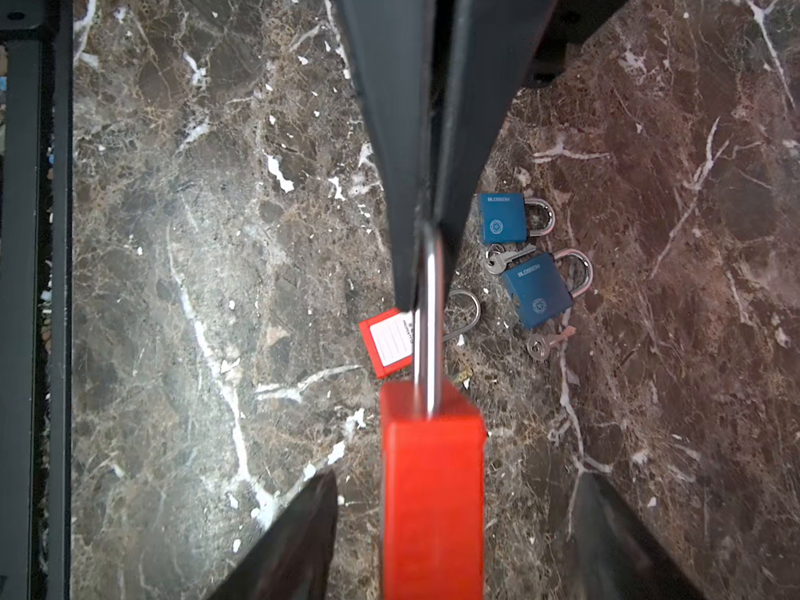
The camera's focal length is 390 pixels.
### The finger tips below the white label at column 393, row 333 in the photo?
Yes.

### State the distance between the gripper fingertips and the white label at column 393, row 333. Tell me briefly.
I'd put it at 7.1 in.

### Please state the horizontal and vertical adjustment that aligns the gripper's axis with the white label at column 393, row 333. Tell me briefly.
Go 1.5 in to the left and 2.8 in down.

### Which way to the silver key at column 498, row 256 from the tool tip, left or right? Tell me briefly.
Right.

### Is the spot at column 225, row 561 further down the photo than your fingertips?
Yes.

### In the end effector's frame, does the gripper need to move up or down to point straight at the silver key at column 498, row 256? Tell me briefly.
Move down.

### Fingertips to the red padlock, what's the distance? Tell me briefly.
The fingertips are 1.1 in from the red padlock.

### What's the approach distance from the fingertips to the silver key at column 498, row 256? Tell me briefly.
It's 8.6 in.

